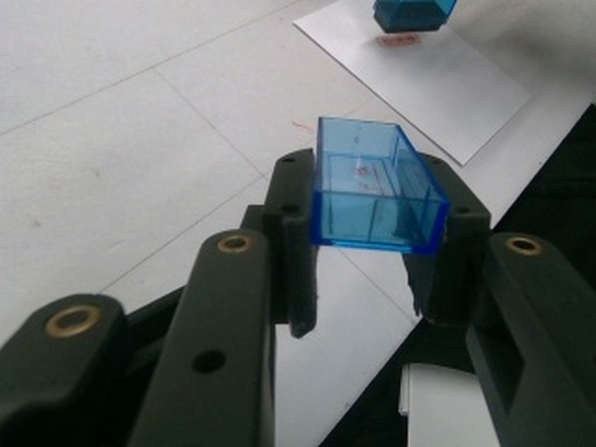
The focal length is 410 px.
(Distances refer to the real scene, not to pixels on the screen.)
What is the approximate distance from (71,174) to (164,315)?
149mm

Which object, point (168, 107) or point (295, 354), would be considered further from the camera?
point (168, 107)

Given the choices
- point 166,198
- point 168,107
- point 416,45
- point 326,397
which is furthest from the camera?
point 416,45

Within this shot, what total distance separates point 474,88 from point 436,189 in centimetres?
22.5

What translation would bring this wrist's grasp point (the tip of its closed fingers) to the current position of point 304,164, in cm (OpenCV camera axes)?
(-1.1, -1.1, 0.4)

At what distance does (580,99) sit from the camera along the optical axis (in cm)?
29.4

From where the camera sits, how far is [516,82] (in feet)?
0.947

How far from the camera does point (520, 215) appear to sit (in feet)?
0.813

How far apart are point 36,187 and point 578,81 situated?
1.224 feet

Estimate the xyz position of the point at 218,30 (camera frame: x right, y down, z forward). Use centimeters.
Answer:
(-4.9, -12.1, 25.7)

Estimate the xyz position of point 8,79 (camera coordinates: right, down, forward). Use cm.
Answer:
(-14.5, -7.3, 21.5)

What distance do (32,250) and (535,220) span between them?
273mm

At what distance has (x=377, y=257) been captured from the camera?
8.04 inches

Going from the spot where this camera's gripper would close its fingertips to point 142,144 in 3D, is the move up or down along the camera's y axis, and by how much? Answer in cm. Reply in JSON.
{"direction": "up", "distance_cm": 3.6}

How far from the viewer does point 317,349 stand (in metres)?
0.179

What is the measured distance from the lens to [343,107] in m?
0.246

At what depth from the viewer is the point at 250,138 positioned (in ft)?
0.735

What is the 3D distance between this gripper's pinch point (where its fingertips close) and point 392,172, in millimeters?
17

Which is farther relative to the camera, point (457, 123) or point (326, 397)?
point (457, 123)

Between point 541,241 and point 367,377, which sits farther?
point 367,377

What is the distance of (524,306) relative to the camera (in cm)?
6.3

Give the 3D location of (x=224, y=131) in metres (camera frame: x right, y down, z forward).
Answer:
(-0.039, -0.050, 0.223)

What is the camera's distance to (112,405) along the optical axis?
6.0 cm

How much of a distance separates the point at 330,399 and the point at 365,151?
0.108m

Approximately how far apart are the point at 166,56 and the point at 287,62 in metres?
0.071

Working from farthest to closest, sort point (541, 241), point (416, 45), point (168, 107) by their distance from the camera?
point (416, 45) → point (168, 107) → point (541, 241)

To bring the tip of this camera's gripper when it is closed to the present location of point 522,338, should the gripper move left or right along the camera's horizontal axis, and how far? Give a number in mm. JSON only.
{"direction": "right", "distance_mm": 23}
